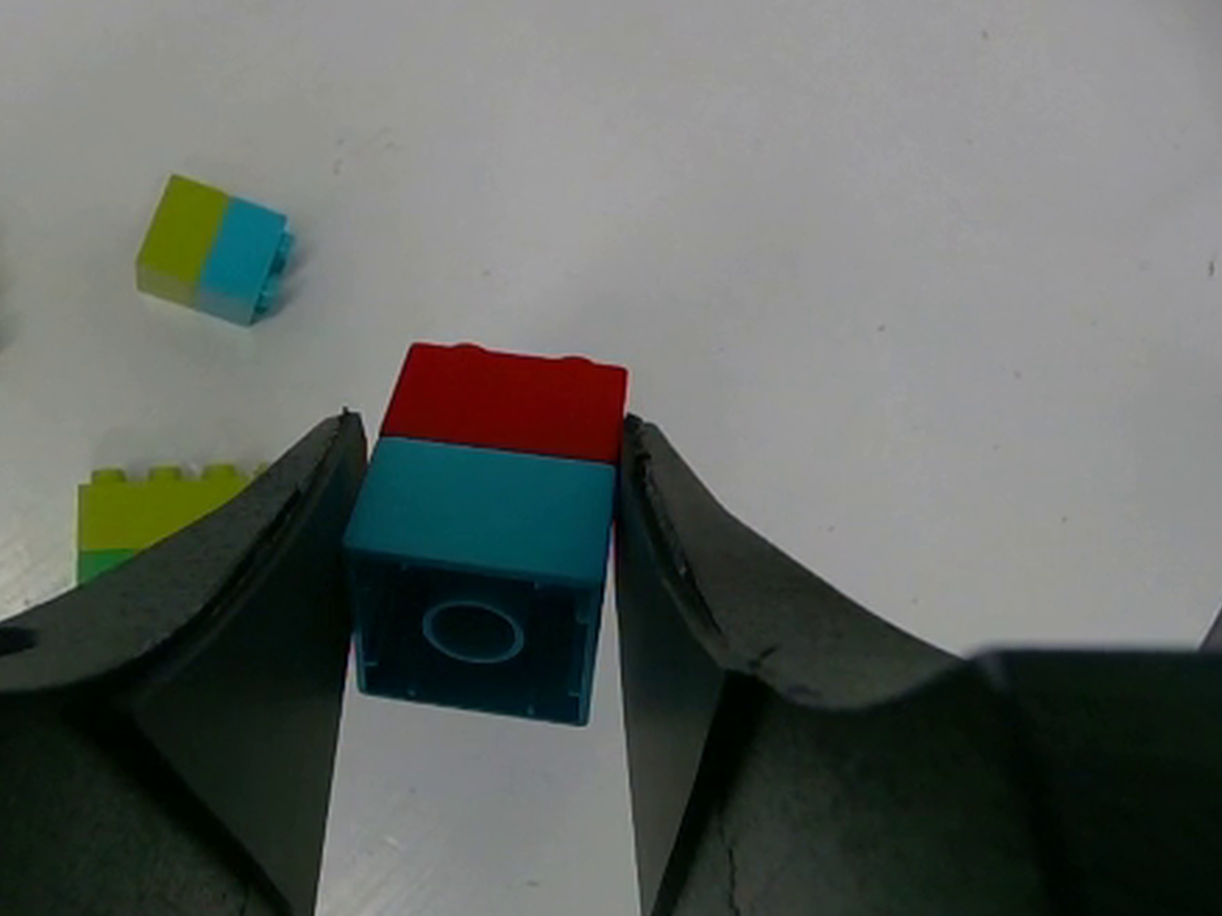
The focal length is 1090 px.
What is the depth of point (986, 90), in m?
0.497
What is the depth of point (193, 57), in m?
0.383
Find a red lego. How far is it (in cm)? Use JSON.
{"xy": [463, 393], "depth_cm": 14.6}
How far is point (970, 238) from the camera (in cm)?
47.2
